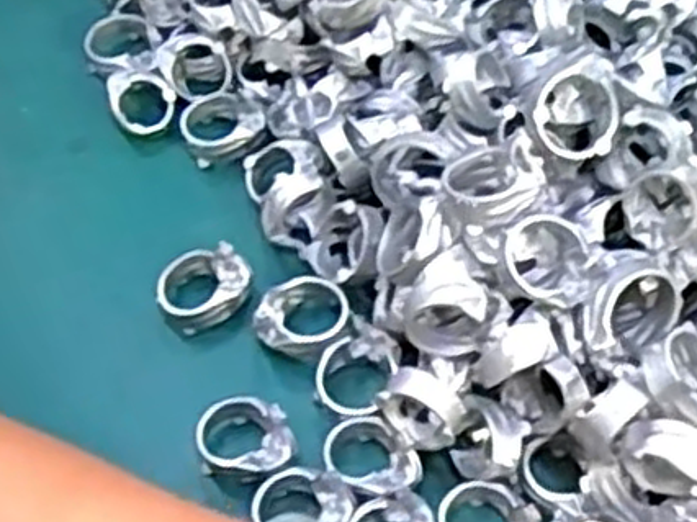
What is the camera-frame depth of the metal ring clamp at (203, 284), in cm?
35.3
